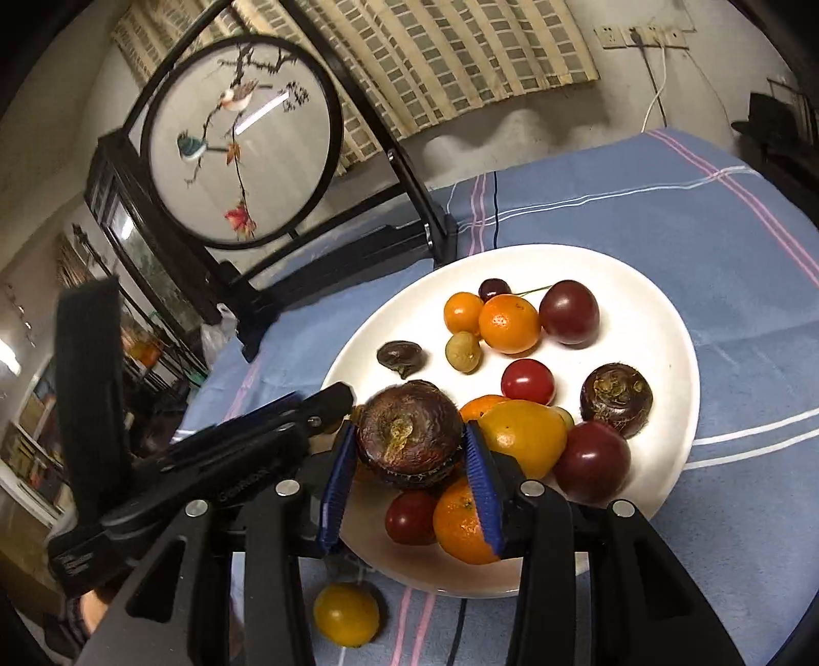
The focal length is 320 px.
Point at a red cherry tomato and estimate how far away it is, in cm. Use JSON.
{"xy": [527, 380], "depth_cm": 16.3}
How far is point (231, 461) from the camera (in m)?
0.083
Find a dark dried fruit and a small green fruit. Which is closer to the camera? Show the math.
Dark dried fruit: pixel (401, 356), depth ≈ 23.5 cm
Small green fruit: pixel (464, 351), depth ≈ 21.0 cm
Compare the depths: 21.0 < 23.5
Answer: small green fruit
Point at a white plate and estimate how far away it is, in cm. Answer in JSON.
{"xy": [661, 333], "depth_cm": 14.3}
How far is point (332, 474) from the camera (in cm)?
8.5
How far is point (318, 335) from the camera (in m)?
0.384
